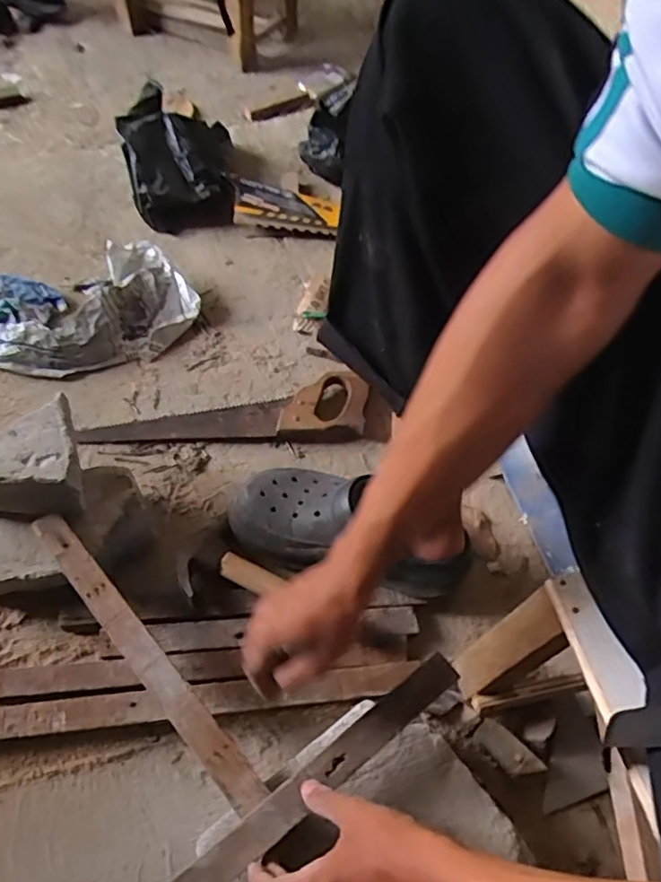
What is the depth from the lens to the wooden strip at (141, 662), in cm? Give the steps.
Edges: (43, 517), (256, 806)
Actual span across the view ~ 33.8 cm
Apparent span = sqrt((256 - 43)**2 + (806 - 517)**2) = 359 px
Focal length ~ 600 px
Distance from the camera = focal length * actual span / apparent span = 600 * 33.8 / 359 = 56.5 cm
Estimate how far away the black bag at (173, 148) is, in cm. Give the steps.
Edges: (158, 83), (159, 233)
Actual span across the view ~ 24.6 cm
Apparent span = sqrt((159 - 158)**2 + (233 - 83)**2) = 150 px
Distance from the camera = focal length * actual span / apparent span = 600 * 24.6 / 150 = 98.4 cm
